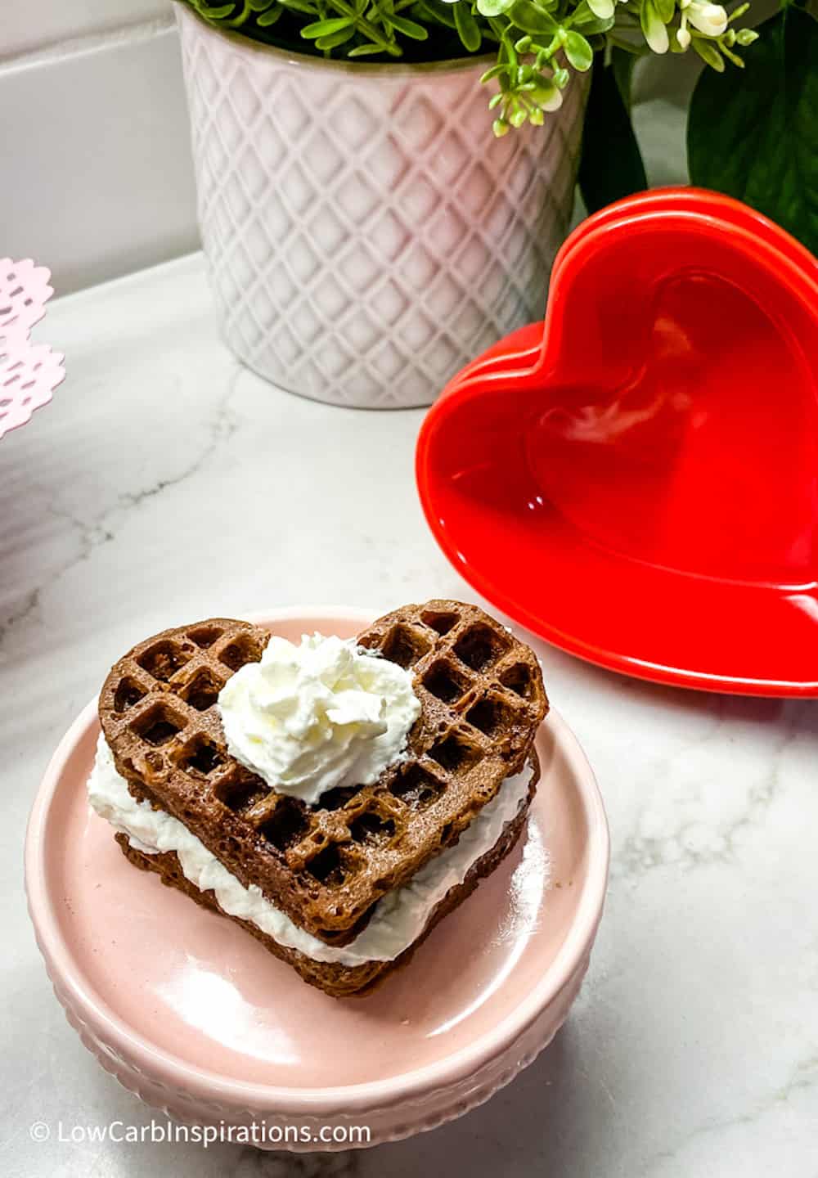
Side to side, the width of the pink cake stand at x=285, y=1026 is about 121 mm.
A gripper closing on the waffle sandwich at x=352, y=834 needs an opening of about 101 mm.
